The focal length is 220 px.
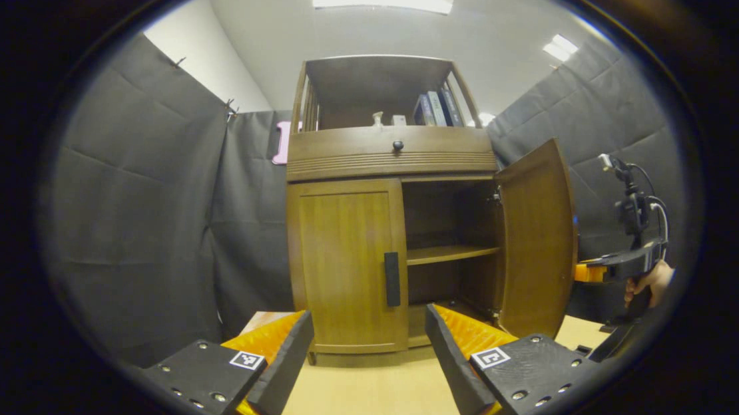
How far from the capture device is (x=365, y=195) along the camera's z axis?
52.8 cm

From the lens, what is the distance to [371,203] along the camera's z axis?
52.6 centimetres

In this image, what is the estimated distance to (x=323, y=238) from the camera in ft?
1.663

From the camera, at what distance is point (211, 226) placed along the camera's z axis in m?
0.946

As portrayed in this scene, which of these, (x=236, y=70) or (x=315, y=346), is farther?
(x=236, y=70)

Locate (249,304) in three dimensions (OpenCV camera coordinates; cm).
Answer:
(-65.7, 60.9, 92.9)

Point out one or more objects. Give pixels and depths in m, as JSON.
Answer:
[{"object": "dark vertical handle", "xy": [392, 278], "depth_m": 0.466}, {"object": "round knob", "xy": [399, 145], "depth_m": 0.541}, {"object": "shelf", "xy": [450, 253], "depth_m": 0.566}, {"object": "brown wooden shoe cabinet", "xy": [367, 157], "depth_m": 0.551}]

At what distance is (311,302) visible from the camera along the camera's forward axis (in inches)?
19.02

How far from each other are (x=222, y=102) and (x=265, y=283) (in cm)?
151.6

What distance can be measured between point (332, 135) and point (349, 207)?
244mm

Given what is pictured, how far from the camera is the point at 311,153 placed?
0.553 m

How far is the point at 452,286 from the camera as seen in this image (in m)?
0.849

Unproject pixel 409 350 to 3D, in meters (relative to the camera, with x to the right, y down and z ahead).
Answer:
(0.132, 0.521, 0.529)

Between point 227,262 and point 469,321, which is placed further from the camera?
point 227,262

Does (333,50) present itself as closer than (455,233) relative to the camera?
No

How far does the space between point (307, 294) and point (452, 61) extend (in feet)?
3.751

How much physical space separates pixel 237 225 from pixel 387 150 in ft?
3.146

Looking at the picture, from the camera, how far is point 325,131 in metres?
0.570
